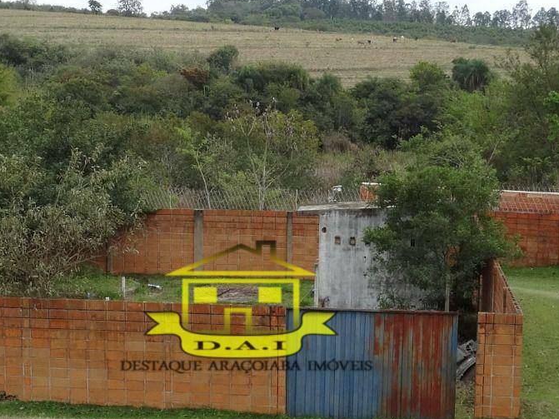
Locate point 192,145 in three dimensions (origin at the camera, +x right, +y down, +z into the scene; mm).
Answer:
(-3239, -2371, 40239)

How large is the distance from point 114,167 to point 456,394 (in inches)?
451

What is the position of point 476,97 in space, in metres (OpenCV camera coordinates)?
(9.84, -5.61, 55.72)

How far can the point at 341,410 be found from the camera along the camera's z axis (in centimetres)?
1508

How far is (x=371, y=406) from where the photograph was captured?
15021 mm

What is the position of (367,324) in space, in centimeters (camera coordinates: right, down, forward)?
(120, 158, 1493)

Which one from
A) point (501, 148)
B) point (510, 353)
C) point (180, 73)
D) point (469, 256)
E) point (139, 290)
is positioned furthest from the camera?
point (180, 73)

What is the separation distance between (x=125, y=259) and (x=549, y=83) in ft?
87.4

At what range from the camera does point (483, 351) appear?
14732mm

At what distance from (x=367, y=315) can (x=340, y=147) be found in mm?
41262

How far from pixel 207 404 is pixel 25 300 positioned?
118 inches

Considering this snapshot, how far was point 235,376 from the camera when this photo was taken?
49.7 ft

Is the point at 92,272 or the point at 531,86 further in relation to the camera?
the point at 531,86

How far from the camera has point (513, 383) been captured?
14.8 metres

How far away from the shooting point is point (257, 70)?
67.6m

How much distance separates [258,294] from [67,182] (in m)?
4.70

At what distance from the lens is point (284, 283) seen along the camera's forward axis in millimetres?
24215

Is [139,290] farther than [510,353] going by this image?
Yes

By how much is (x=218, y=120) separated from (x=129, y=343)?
41455 millimetres

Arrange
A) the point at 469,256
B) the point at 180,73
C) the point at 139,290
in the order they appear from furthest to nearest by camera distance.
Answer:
the point at 180,73
the point at 139,290
the point at 469,256

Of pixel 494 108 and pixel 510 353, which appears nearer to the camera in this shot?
pixel 510 353

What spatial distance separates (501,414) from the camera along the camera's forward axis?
1487 cm

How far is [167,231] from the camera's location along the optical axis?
89.5 feet
